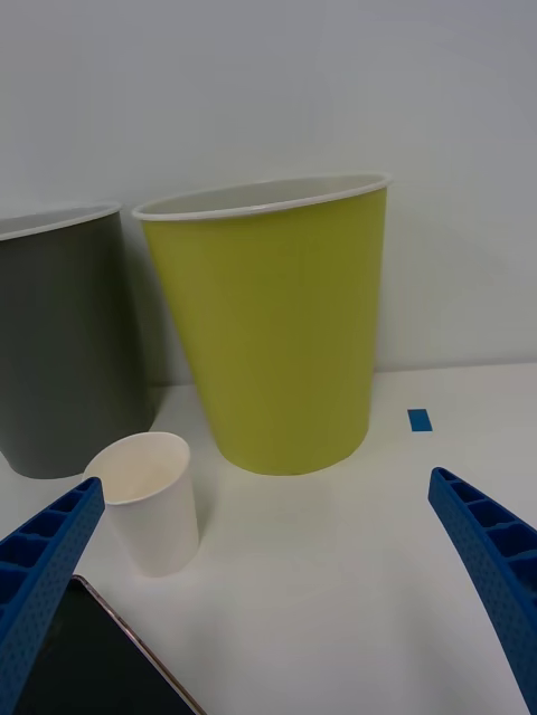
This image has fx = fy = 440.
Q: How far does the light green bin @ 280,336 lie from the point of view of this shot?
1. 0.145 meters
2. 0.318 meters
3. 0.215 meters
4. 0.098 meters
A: 2.
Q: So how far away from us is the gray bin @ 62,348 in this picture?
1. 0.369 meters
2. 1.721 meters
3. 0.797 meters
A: 1.
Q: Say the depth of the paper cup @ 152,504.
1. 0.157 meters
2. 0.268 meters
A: 2.
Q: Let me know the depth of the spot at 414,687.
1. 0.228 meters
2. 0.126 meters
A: 1.
